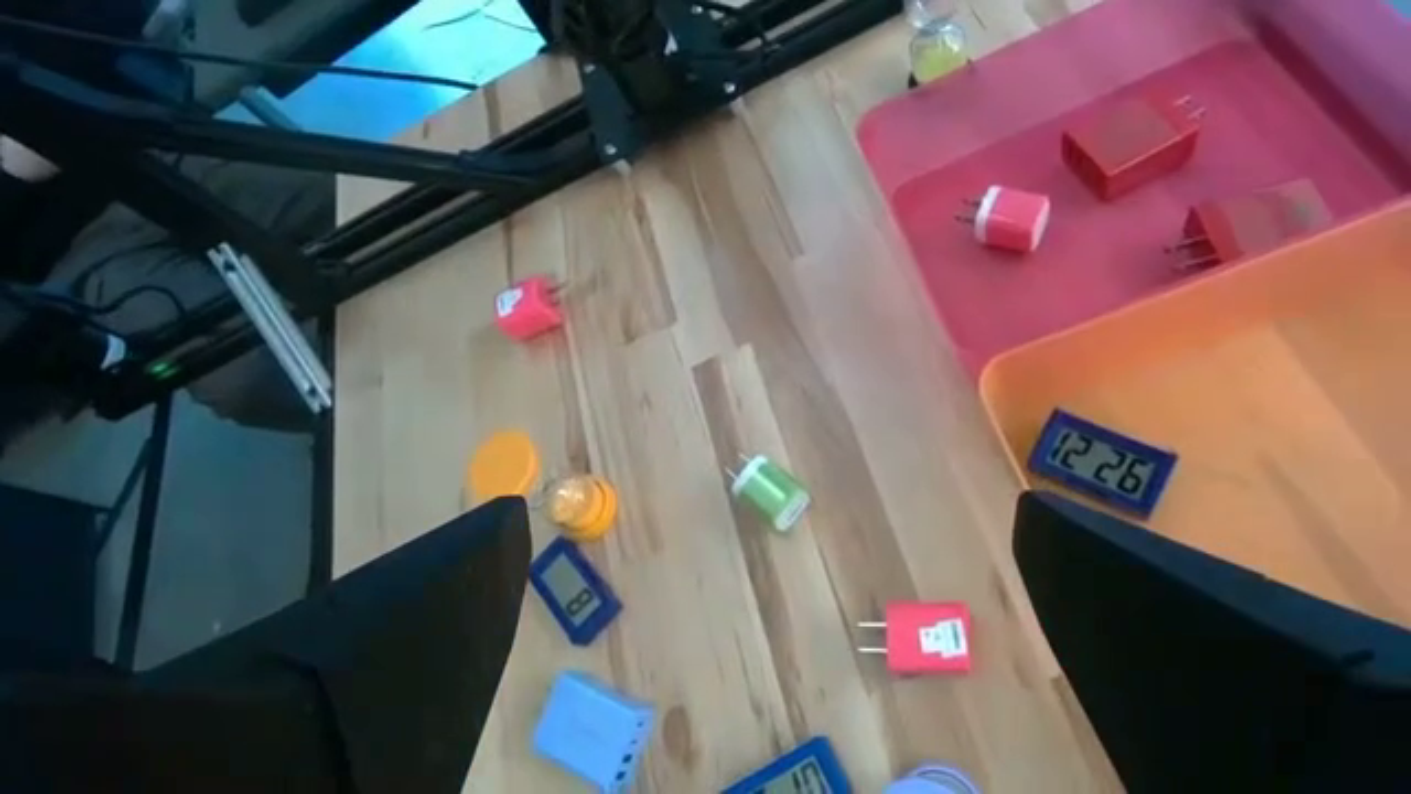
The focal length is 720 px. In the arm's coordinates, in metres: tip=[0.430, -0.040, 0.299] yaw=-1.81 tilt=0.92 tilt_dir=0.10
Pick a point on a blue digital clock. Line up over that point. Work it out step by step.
Blue digital clock: pixel (1101, 462)
Where the gripper would land: (983, 695)
Error right in the picture: about 0.076 m
Error up in the picture: about 0.106 m
Picture right, in the arm's axes = (cos(yaw), sin(yaw)) = (cos(-1.81), sin(-1.81)) = (-0.237, -0.972)
Picture up, in the arm's axes = (-sin(yaw), cos(yaw)) = (0.972, -0.237)
Move = error right * picture right + error up * picture up = 0.076 * (-0.237, -0.972) + 0.106 * (0.972, -0.237) = (0.085, -0.099) m
New position = tip + move = (0.430, -0.040) + (0.085, -0.099) = (0.515, -0.139) m
Length of the move = sqrt(0.085^2 + (-0.099)^2) = 0.130 m
Lined up already (within 0.02 m)? 0.130 >= 0.02, so no
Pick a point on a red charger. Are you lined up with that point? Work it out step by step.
Red charger: pixel (927, 642)
Where the gripper would land: (983, 695)
Error right in the picture: about -0.020 m
Error up in the picture: about 0.021 m
Picture right, in the arm's axes = (cos(yaw), sin(yaw)) = (cos(-1.81), sin(-1.81)) = (-0.237, -0.972)
Picture up, in the arm's axes = (-sin(yaw), cos(yaw)) = (0.972, -0.237)
Move = error right * picture right + error up * picture up = -0.020 * (-0.237, -0.972) + 0.021 * (0.972, -0.237) = (0.025, 0.014) m
New position = tip + move = (0.430, -0.040) + (0.025, 0.014) = (0.455, -0.026) m
Length of the move = sqrt(0.025^2 + 0.014^2) = 0.029 m
Lined up (within 0.02 m)? 0.029 >= 0.02, so no
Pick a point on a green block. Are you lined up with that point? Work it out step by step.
Green block: pixel (766, 490)
Where the gripper would land: (983, 695)
Error right in the picture: about -0.098 m
Error up in the picture: about 0.109 m
Picture right, in the arm's axes = (cos(yaw), sin(yaw)) = (cos(-1.81), sin(-1.81)) = (-0.237, -0.972)
Picture up, in the arm's axes = (-sin(yaw), cos(yaw)) = (0.972, -0.237)
Move = error right * picture right + error up * picture up = -0.098 * (-0.237, -0.972) + 0.109 * (0.972, -0.237) = (0.129, 0.069) m
New position = tip + move = (0.430, -0.040) + (0.129, 0.069) = (0.559, 0.029) m
Length of the move = sqrt(0.129^2 + 0.069^2) = 0.146 m
Lined up (within 0.02 m)? 0.146 >= 0.02, so no
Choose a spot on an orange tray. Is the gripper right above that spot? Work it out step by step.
Orange tray: pixel (1323, 420)
Where the gripper would land: (983, 695)
Error right in the picture: about 0.178 m
Error up in the picture: about 0.118 m
Picture right, in the arm's axes = (cos(yaw), sin(yaw)) = (cos(-1.81), sin(-1.81)) = (-0.237, -0.972)
Picture up, in the arm's axes = (-sin(yaw), cos(yaw)) = (0.972, -0.237)
Move = error right * picture right + error up * picture up = 0.178 * (-0.237, -0.972) + 0.118 * (0.972, -0.237) = (0.073, -0.201) m
New position = tip + move = (0.430, -0.040) + (0.073, -0.201) = (0.503, -0.241) m
Length of the move = sqrt(0.073^2 + (-0.201)^2) = 0.214 m
Lined up (within 0.02 m)? 0.214 >= 0.02, so no
